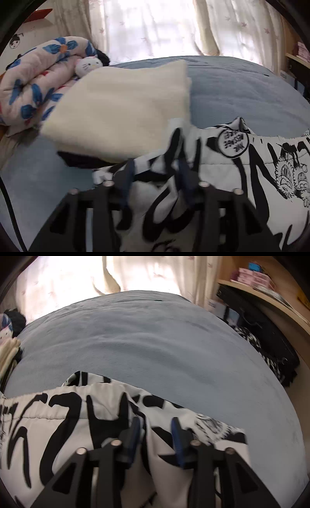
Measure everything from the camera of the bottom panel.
From the camera, how far is the bedspread at (155, 343), in centimeters?

22.1 cm.

Need the farther of the surface at (190, 312) and the surface at (74, 355) from the camera.

The surface at (190, 312).

How far would I have to move to get from the bedspread at (155, 343) to the surface at (190, 312) in a straight line, in centimeters?

27.9 cm.

Check if the surface at (141, 471) is closer to camera than the surface at (199, 392).

Yes.

Can you tell if the surface at (166, 352) is closer to the camera than the surface at (94, 302)?

Yes.

How far does the camera sit from the surface at (79, 455), in centimeters?

5.5 cm.

Work out how far the surface at (199, 392) is from the surface at (74, 355). I need it in centimeters.

23.5 cm.

